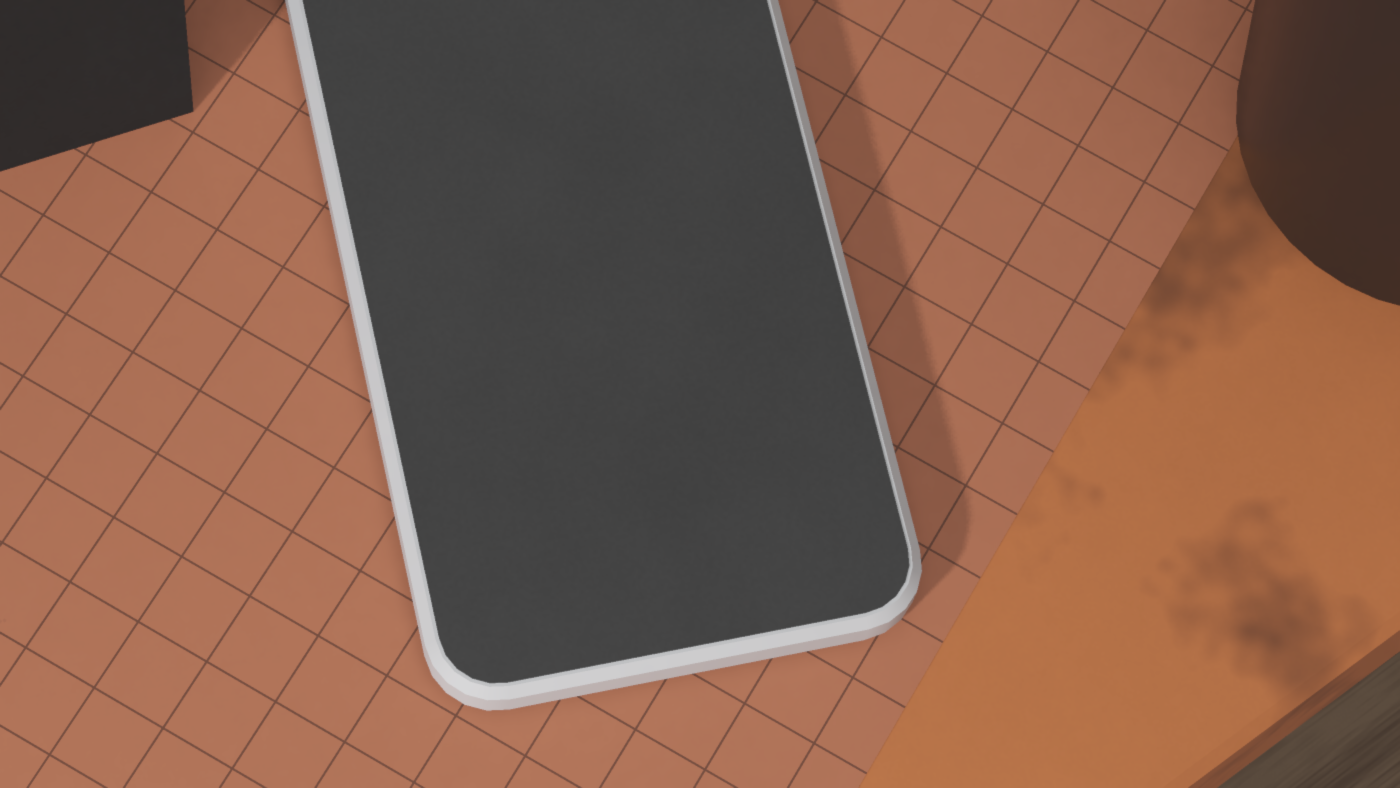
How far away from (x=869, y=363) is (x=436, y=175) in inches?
2.73

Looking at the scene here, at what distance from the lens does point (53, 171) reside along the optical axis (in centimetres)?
60.5

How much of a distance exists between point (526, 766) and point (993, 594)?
73mm

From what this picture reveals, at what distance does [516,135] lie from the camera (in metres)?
0.604

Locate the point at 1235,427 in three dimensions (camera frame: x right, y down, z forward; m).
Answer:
(0.079, 0.005, 0.605)

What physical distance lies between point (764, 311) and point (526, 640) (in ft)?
0.202

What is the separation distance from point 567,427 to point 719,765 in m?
0.053

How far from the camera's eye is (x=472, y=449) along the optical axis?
1.921 feet

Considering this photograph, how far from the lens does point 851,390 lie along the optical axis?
59.3 centimetres

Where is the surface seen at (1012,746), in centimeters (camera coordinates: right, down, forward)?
(4.5, 5.0, 58.5)

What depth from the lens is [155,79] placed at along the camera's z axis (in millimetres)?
595

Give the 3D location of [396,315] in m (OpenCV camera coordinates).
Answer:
(-0.044, -0.011, 0.592)

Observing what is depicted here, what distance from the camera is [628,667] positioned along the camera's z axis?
57.6 centimetres

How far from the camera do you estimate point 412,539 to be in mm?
580

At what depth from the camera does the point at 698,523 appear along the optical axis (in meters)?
0.584

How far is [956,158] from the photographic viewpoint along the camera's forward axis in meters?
0.617

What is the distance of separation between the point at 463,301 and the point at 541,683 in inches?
2.31

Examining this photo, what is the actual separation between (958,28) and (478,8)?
0.243 feet
